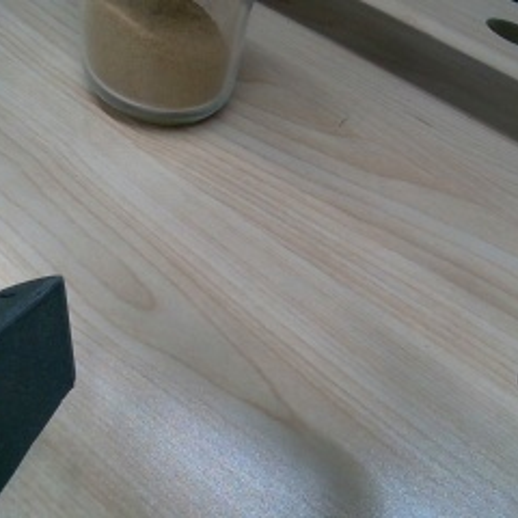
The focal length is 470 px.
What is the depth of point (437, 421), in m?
0.08
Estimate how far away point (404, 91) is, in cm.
15.6
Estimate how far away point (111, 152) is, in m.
0.10
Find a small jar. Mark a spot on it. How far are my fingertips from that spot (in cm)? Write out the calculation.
Where the fingertips would meet: at (291, 286), depth ≈ 11.2 cm
Small jar: at (165, 55), depth ≈ 9.9 cm
Ahead = object depth - fingertip depth = 9.9 - 11.2 = -1.3 cm
Right of the fingertips ≈ -2.8 cm
Down from the fingertips ≈ -5.0 cm
Straight-line distance = √(ahead² + right² + down²) = √((-1.3)² + (-2.8)² + (-5.0)²) = 5.9 cm
